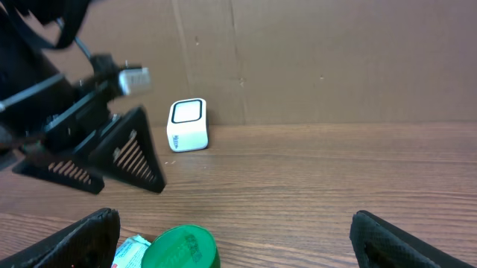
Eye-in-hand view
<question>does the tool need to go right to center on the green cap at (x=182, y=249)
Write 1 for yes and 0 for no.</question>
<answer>0</answer>
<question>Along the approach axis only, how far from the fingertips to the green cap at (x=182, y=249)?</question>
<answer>~0.080 m</answer>
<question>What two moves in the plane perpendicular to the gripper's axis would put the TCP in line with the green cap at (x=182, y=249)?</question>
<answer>left: 0.048 m / down: 0.112 m</answer>
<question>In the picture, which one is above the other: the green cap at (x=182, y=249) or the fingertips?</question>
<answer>the fingertips</answer>
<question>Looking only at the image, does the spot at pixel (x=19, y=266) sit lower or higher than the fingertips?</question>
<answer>lower</answer>
